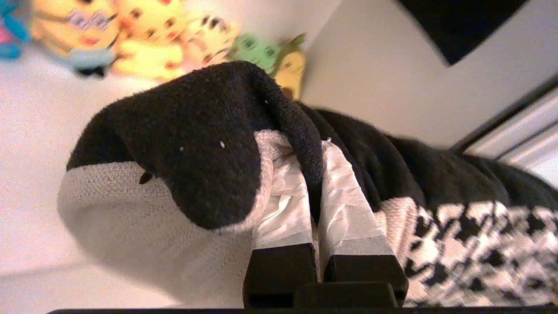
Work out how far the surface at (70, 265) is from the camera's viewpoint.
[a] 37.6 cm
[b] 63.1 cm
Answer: [a]
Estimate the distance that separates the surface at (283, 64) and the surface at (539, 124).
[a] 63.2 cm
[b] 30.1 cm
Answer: [a]
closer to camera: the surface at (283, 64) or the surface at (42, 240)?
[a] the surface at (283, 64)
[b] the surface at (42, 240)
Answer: [b]
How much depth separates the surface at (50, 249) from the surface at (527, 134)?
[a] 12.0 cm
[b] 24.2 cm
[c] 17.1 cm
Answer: [b]
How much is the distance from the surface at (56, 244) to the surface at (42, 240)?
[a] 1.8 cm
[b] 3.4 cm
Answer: [a]
